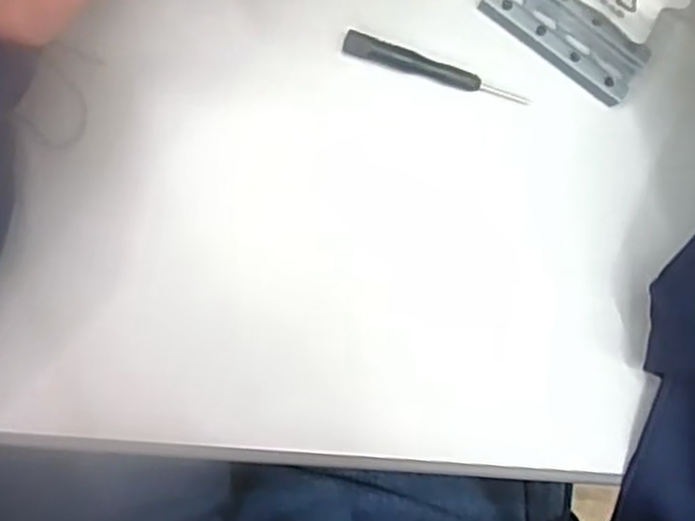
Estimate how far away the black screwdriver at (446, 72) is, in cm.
27.0
